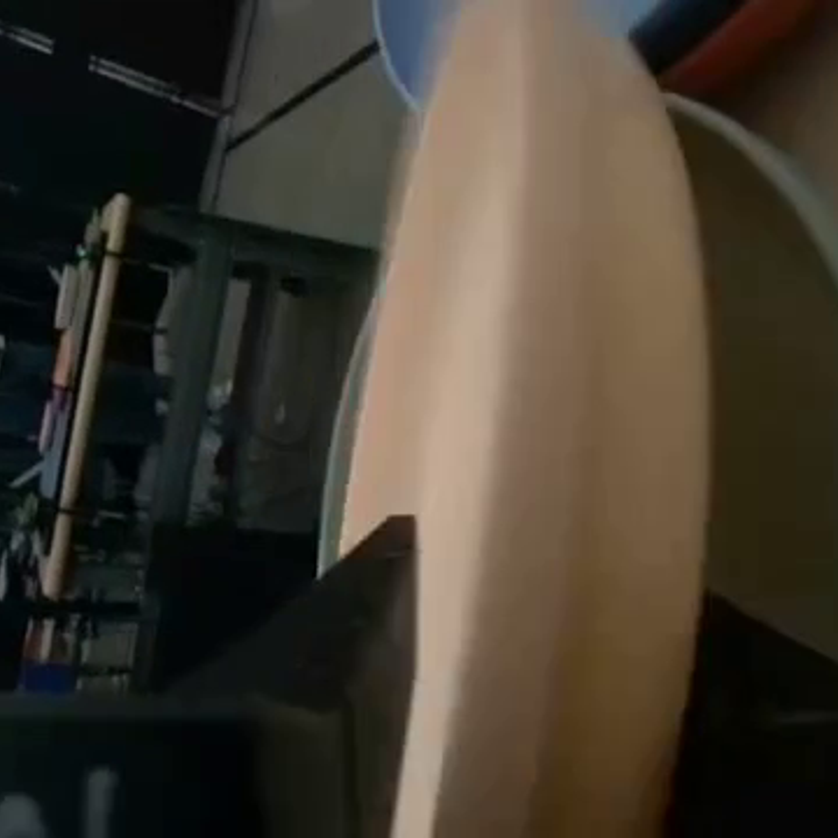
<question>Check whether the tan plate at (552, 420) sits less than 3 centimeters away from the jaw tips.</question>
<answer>No</answer>
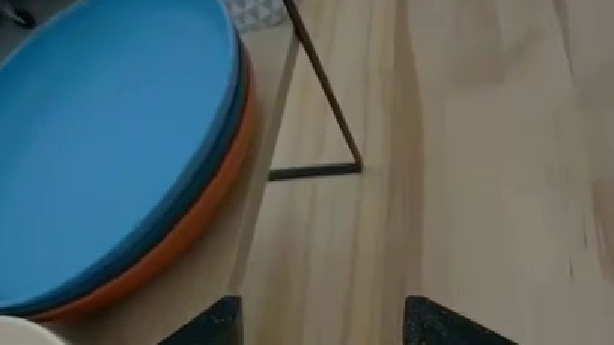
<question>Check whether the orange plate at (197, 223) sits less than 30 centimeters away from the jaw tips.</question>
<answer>Yes</answer>
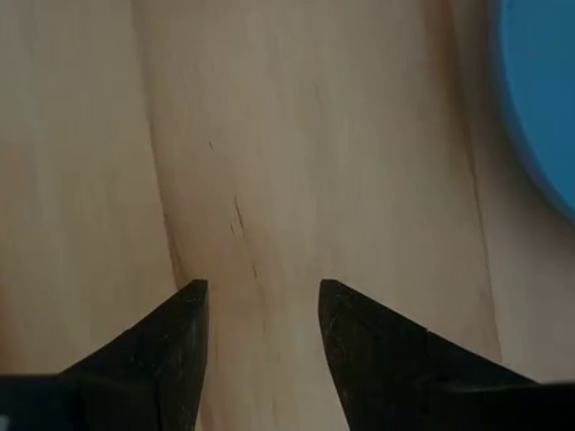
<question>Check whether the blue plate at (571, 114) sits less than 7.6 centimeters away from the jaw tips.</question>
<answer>No</answer>
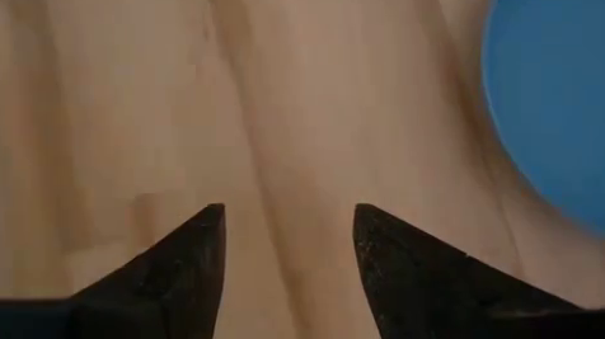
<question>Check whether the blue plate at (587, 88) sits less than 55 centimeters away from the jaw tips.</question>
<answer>Yes</answer>
